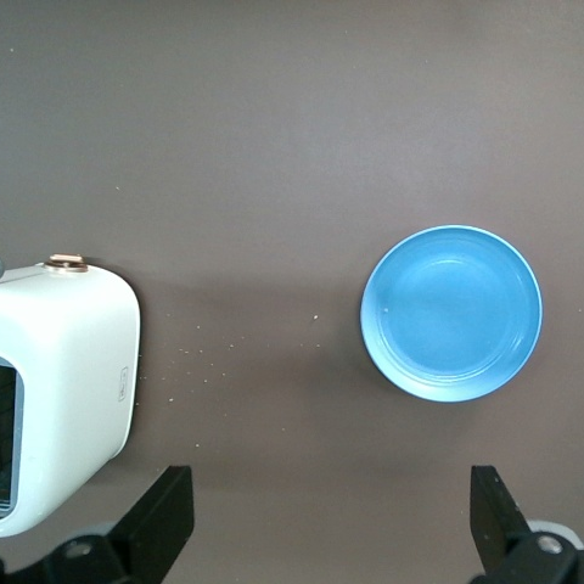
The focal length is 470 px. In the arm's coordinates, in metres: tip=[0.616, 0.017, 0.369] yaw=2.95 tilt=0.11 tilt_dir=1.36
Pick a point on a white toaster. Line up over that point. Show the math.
White toaster: at (55, 327)
Going straight down, the gripper lands at: (354, 285)
Gap right in the picture ≈ -0.247 m
Gap up in the picture ≈ -0.005 m
Picture right, in the arm's axes = (cos(yaw), sin(yaw)) = (cos(2.95), sin(2.95)) = (-0.982, 0.190)
Picture up, in the arm's axes = (-sin(yaw), cos(yaw)) = (-0.190, -0.982)
Move = gap right × picture right + gap up × picture up = -0.247 × (-0.982, 0.190) + (-0.005) × (-0.190, -0.982) = (0.244, -0.042) m
Target = tip + move = (0.616, 0.017) + (0.244, -0.042) = (0.860, -0.025) m
Distance to move = √(0.244² + (-0.042)²) = 0.248 m
Already lined up (within 0.02 m)? 0.248 ≥ 0.02, so no
